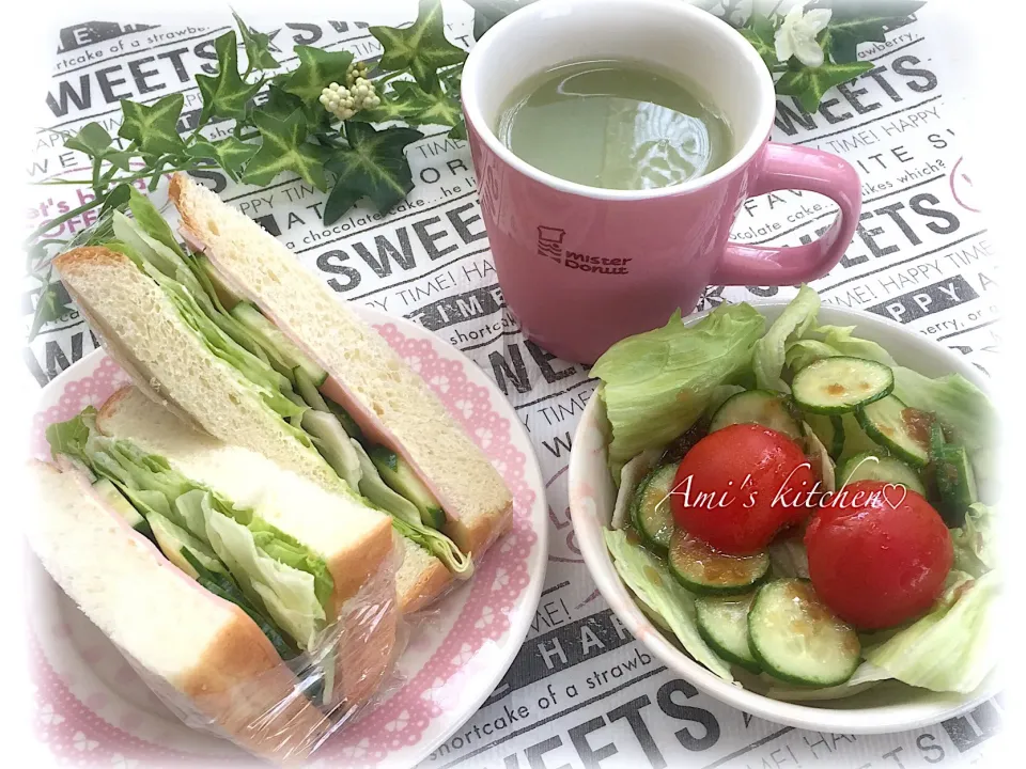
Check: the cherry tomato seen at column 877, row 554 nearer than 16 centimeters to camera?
No
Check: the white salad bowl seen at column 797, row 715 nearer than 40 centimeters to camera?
Yes
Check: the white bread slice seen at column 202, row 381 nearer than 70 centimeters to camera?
Yes
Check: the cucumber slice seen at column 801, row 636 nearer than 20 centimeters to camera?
No
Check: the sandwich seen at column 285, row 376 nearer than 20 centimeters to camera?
No
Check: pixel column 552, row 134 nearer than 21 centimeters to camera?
No
